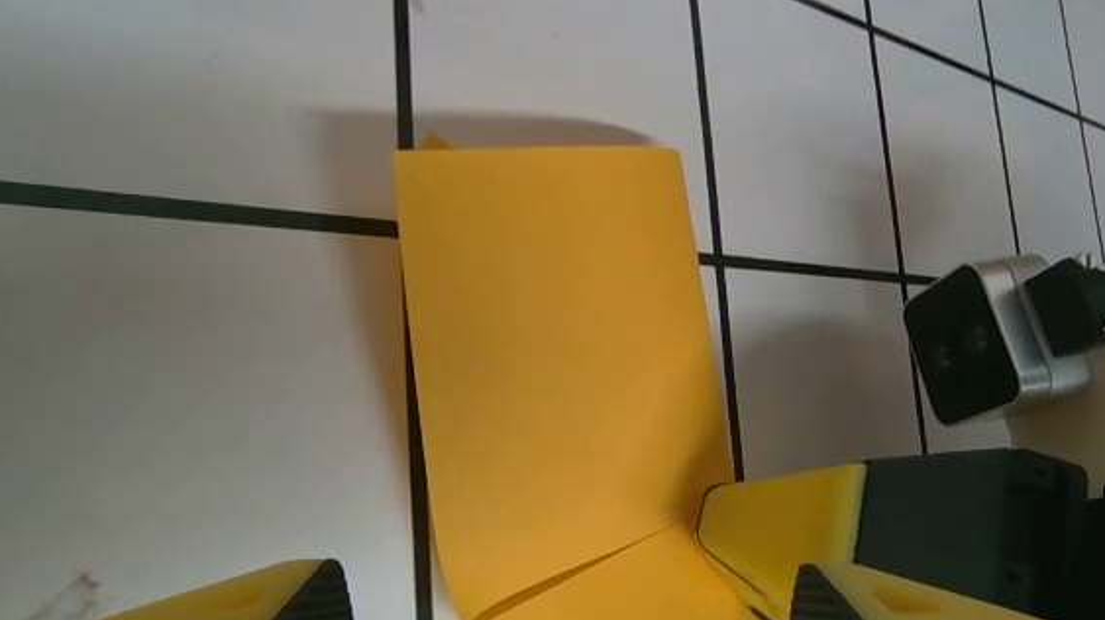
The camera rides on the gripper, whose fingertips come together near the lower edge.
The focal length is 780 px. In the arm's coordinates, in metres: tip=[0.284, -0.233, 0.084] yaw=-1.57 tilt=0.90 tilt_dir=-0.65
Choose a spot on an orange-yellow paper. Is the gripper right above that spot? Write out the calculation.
Orange-yellow paper: pixel (560, 338)
Where the gripper would land: (336, 553)
Offset right in the image: about 0.049 m
Offset up in the image: about 0.047 m
Image right, in the arm's axes = (cos(yaw), sin(yaw)) = (cos(-1.57), sin(-1.57)) = (0.001, -1.000)
Image up, in the arm's axes = (-sin(yaw), cos(yaw)) = (1.000, 0.001)
Move = offset right * image right + offset up * image up = 0.049 * (0.001, -1.000) + 0.047 * (1.000, 0.001) = (0.047, -0.049) m
Goal = tip + move = (0.284, -0.233) + (0.047, -0.049) = (0.331, -0.282) m
Distance to move = sqrt(0.047^2 + (-0.049)^2) = 0.068 m
Lined up (within 0.02 m)? 0.068 >= 0.02, so no
